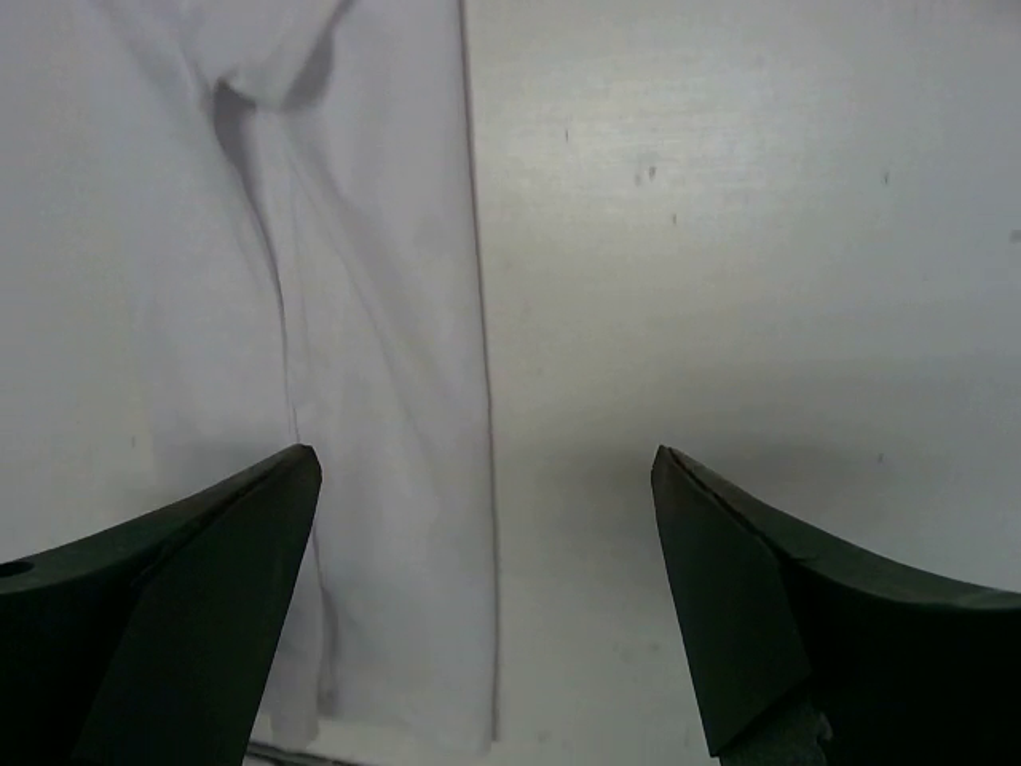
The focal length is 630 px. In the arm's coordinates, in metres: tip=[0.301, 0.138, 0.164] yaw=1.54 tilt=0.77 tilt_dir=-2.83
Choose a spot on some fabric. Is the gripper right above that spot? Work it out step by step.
Fabric: pixel (299, 227)
Where the gripper would land: (598, 375)
Error right in the image ≈ -0.156 m
Error up in the image ≈ 0.069 m
Image right, in the arm's axes = (cos(yaw), sin(yaw)) = (cos(1.54), sin(1.54)) = (0.031, 1.000)
Image up, in the arm's axes = (-sin(yaw), cos(yaw)) = (-1.000, 0.031)
Move = error right · image right + error up · image up = -0.156 · (0.031, 1.000) + 0.069 · (-1.000, 0.031) = (-0.074, -0.154) m
New position = tip + move = (0.301, 0.138) + (-0.074, -0.154) = (0.227, -0.016) m
Distance to move = √((-0.074)² + (-0.154)²) = 0.171 m
Lined up (within 0.02 m)? 0.171 ≥ 0.02, so no
